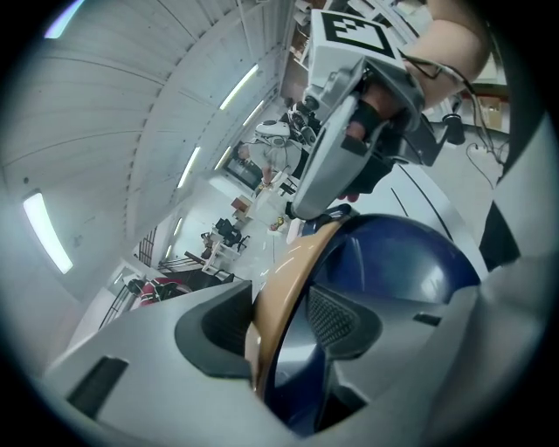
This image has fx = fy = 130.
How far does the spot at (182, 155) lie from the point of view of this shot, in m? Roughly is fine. Approximately 2.84 m.
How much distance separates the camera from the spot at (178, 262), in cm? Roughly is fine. The depth is 529 cm.
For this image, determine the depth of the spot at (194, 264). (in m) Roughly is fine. I'd estimate 5.33 m.
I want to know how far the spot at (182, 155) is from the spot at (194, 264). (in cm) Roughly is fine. roughly 476 cm
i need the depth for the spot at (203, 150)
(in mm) Somewhere near 3746 mm.
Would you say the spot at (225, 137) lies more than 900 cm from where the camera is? No
